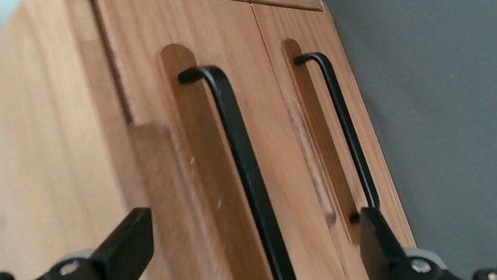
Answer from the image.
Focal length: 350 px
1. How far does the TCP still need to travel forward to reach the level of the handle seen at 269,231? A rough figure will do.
0.03 m
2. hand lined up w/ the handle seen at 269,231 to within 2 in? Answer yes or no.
Yes
